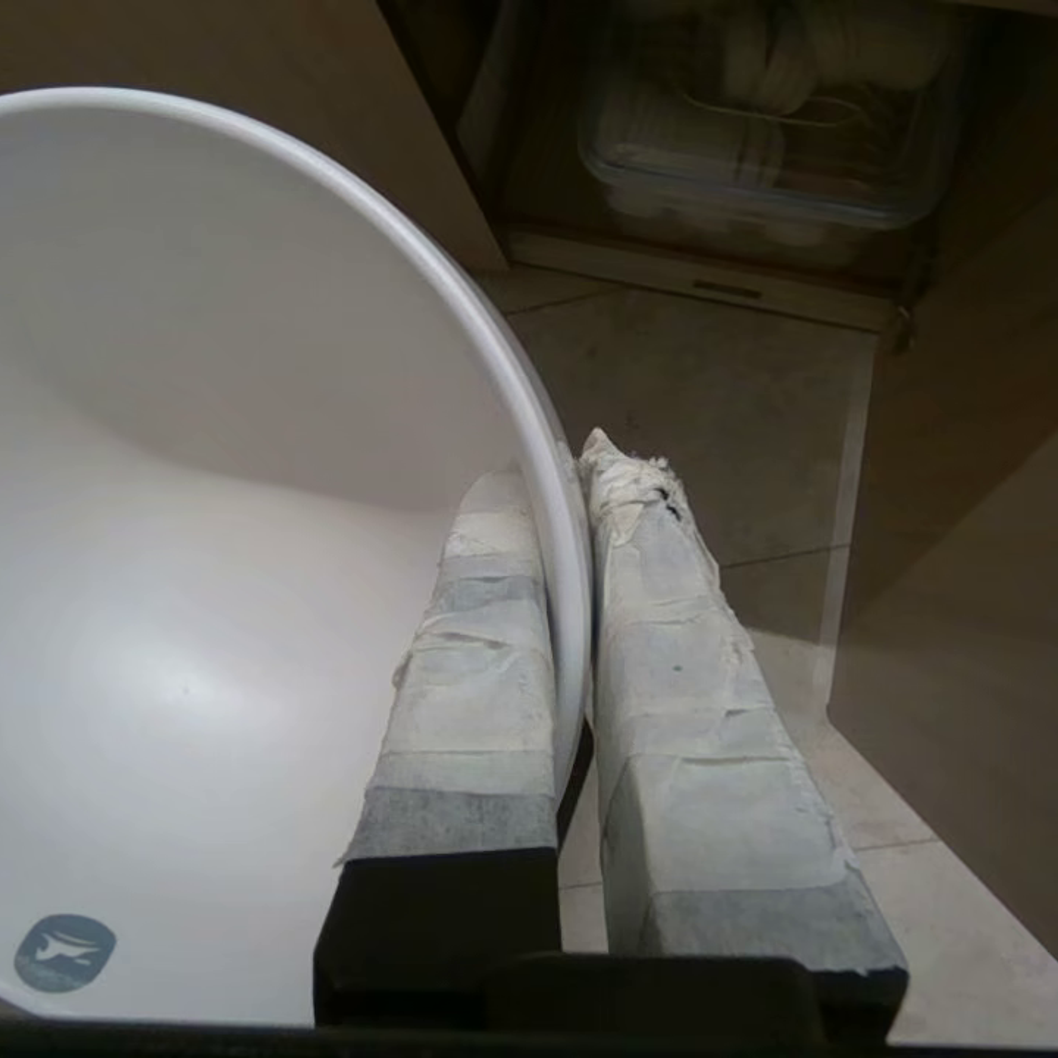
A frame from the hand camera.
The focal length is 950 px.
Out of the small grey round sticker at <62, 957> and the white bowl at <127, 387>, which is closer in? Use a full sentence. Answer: Of the two, the small grey round sticker at <62, 957> and the white bowl at <127, 387>, the one nearest the camera is the small grey round sticker.
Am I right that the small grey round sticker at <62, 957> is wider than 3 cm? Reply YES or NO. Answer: NO
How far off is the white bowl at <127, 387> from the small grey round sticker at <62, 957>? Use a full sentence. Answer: The small grey round sticker at <62, 957> and the white bowl at <127, 387> are 0.088 m apart.
